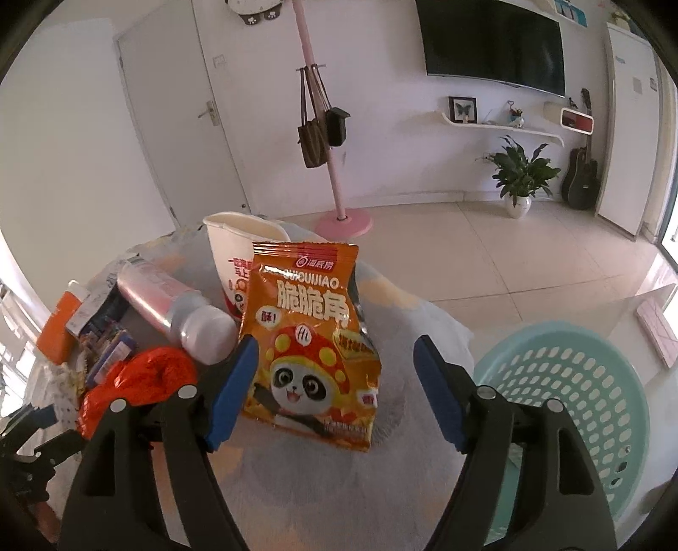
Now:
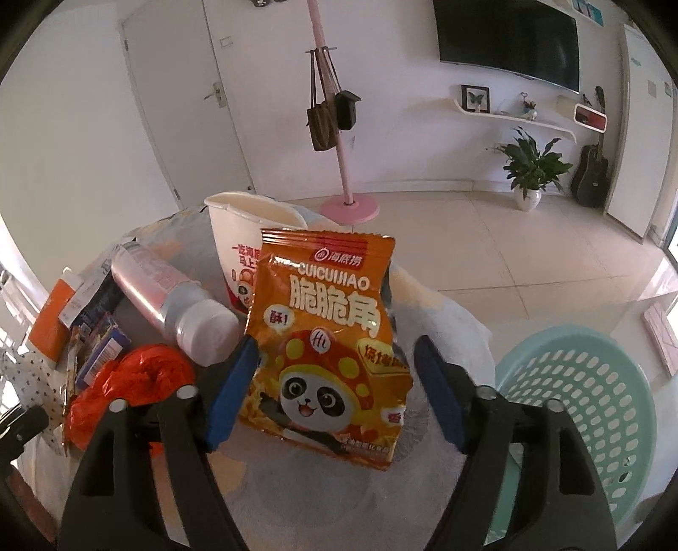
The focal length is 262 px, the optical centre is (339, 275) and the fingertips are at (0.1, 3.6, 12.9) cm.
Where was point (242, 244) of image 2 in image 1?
[237, 257]
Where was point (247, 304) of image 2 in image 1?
[242, 309]
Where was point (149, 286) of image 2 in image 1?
[155, 295]
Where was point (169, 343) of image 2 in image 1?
[174, 346]
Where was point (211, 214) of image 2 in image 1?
[209, 232]
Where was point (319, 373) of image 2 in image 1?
[303, 363]
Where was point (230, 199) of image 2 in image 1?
[226, 218]
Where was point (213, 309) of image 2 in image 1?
[213, 313]
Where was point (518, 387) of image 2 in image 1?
[505, 386]
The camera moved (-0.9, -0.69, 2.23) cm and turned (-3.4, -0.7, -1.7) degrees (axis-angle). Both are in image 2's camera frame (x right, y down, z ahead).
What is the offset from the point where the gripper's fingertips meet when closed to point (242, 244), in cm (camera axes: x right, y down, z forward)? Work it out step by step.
In image 1: (237, 257)
Lens distortion: small
With the camera's turn undone = (237, 257) rotated by (3.4, 0.7, 1.7) degrees = (241, 238)
Disparity in y = 238 - 244 = -6 px, too small to triangulate
Depth ≈ 14.0 cm
Right of the camera ≈ -5.4 cm
Down from the camera ≈ -1.8 cm
Offset = (right, down, depth) - fingertips = (-5.4, -1.8, 14.0) - (0.1, 3.6, 12.9) = (-5.5, -5.4, 1.1) cm
If I closed now, would that point be between the fingertips? no
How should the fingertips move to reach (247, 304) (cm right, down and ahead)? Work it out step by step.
In image 1: (242, 309)
Lens distortion: too large to triangulate
Depth ≈ 15.6 cm
Right of the camera ≈ -5.7 cm
Down from the camera ≈ 1.8 cm
Offset = (right, down, depth) - fingertips = (-5.7, 1.8, 15.6) - (0.1, 3.6, 12.9) = (-5.8, -1.8, 2.7) cm
If I closed now, would that point be between the fingertips? no
